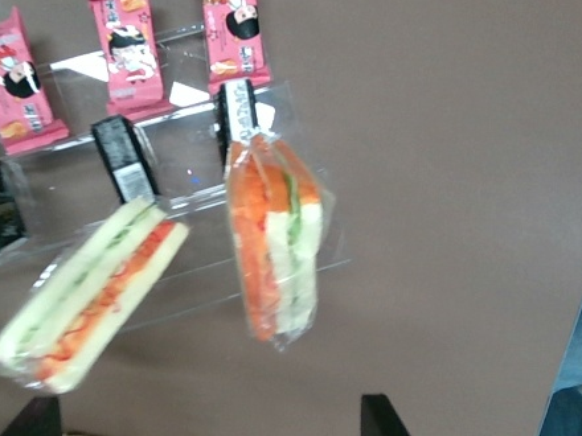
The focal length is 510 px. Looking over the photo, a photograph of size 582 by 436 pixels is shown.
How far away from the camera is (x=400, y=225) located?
1.828 feet

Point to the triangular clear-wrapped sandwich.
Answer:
(274, 238)

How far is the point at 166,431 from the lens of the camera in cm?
52.7

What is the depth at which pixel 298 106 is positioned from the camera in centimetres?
53.0

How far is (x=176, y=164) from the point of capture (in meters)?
0.51

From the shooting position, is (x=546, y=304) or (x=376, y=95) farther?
(x=546, y=304)

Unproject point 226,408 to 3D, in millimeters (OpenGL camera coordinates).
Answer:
(-69, -205, -537)

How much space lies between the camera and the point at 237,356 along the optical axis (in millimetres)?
535

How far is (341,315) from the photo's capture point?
553 mm

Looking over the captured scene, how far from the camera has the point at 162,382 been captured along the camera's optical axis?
52.3 centimetres

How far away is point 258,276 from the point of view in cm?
32.2

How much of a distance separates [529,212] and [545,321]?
0.13m

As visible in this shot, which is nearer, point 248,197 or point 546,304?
point 248,197

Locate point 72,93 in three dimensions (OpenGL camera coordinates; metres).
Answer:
(-0.217, 0.124, -0.489)

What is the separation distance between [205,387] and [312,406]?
11.8 cm

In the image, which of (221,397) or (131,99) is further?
(221,397)

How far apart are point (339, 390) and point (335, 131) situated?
0.28 meters

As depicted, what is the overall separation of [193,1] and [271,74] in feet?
0.35
